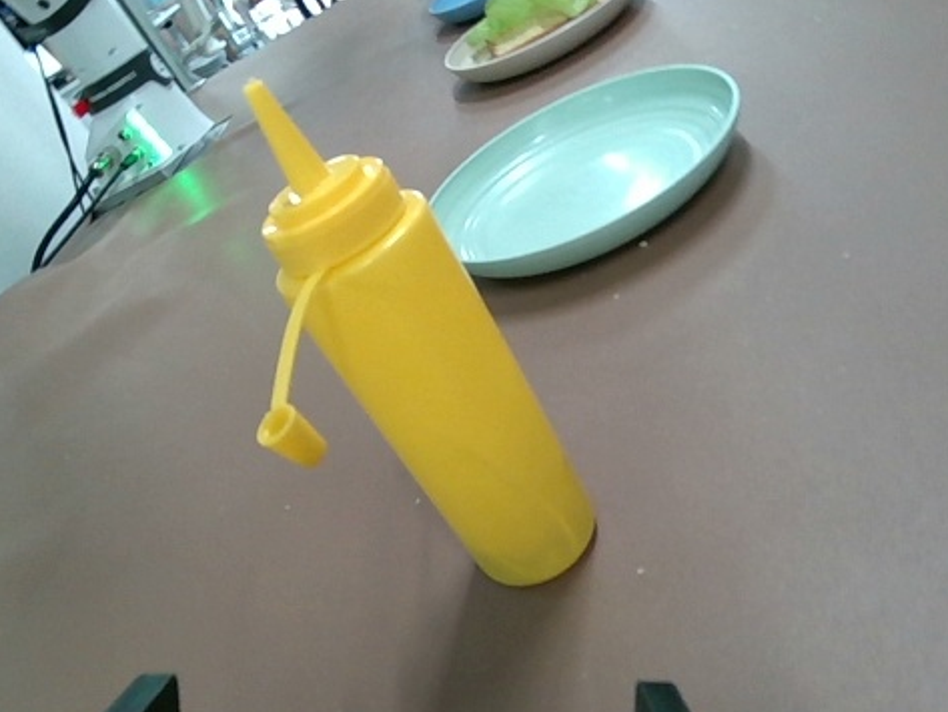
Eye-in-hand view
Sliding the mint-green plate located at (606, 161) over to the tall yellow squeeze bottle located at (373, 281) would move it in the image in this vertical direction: down.
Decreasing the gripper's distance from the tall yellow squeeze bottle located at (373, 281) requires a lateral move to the left.
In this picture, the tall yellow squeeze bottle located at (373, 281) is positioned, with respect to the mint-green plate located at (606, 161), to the left.
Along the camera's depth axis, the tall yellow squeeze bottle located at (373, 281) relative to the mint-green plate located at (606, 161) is closer.
